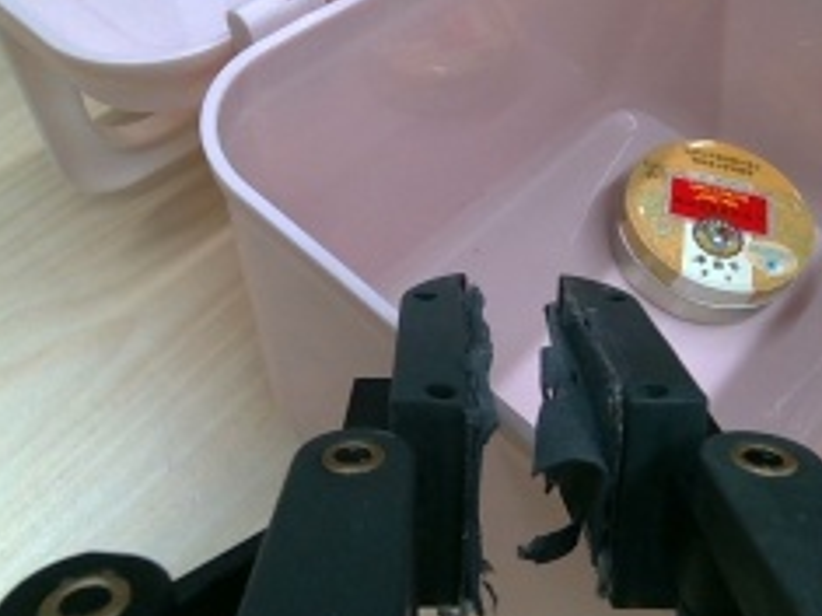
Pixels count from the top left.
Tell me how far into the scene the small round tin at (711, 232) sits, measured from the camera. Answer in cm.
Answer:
26.9
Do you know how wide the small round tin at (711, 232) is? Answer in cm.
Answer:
6.6
